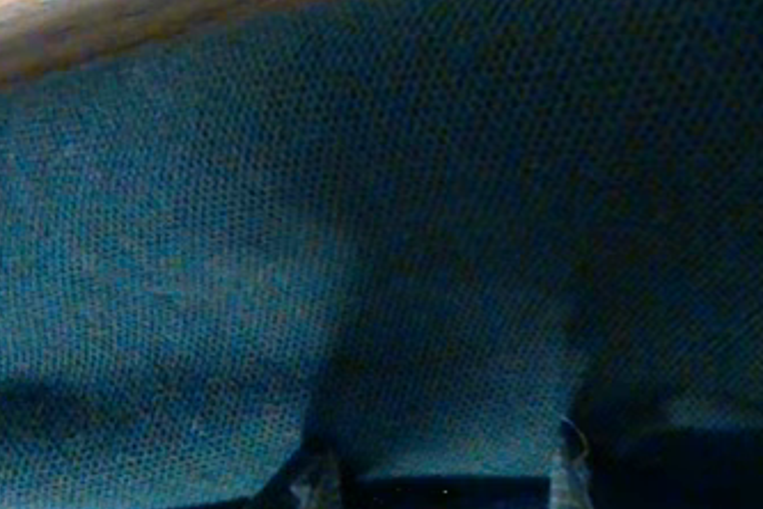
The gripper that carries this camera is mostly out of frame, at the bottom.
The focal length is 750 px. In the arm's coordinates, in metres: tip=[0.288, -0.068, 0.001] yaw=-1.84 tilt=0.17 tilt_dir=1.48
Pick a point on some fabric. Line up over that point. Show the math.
Fabric: at (658, 182)
Going straight down, the gripper lands at: (443, 474)
Error right in the image ~ 0.022 m
Error up in the image ~ 0.043 m
Image right, in the arm's axes = (cos(yaw), sin(yaw)) = (cos(-1.84), sin(-1.84)) = (-0.266, -0.964)
Image up, in the arm's axes = (-sin(yaw), cos(yaw)) = (0.964, -0.266)
Move = error right * image right + error up * image up = 0.022 * (-0.266, -0.964) + 0.043 * (0.964, -0.266) = (0.036, -0.033) m
Goal = tip + move = (0.288, -0.068) + (0.036, -0.033) = (0.324, -0.101) m
Distance to move = sqrt(0.036**2 + (-0.033)**2) = 0.049 m
Lined up before moving (within 0.02 m)? 0.049 >= 0.02, so no
